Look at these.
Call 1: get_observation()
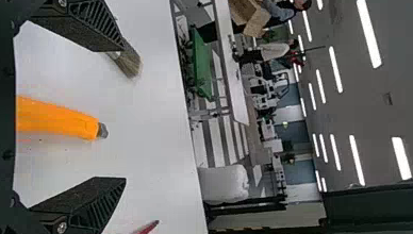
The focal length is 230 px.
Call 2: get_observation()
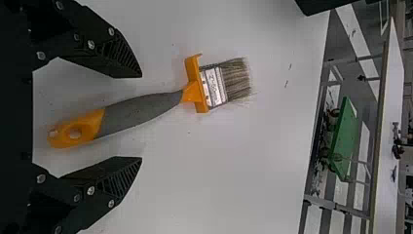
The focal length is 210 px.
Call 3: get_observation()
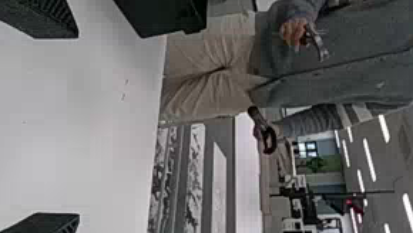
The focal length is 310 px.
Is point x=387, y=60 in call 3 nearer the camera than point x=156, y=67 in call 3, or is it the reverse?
That would be point x=156, y=67 in call 3.
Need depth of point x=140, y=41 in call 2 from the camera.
The depth is 206 millimeters.
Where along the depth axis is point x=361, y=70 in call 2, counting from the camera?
About 3534 millimeters.
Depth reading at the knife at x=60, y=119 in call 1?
240 millimeters, roughly.
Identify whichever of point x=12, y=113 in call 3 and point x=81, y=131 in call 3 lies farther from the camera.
That would be point x=81, y=131 in call 3.
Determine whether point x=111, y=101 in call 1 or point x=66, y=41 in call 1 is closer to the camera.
It looks like point x=66, y=41 in call 1 is nearer.
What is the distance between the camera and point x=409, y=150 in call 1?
About 3306 millimeters.
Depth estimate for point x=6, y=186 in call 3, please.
Roughly 322 millimeters.
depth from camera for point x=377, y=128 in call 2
About 1053 millimeters.
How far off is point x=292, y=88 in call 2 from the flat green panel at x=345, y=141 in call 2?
2433 millimeters or so.
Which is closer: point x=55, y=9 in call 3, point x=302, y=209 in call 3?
I'd say point x=55, y=9 in call 3.
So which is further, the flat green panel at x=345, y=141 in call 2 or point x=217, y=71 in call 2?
The flat green panel at x=345, y=141 in call 2 is the more distant one.
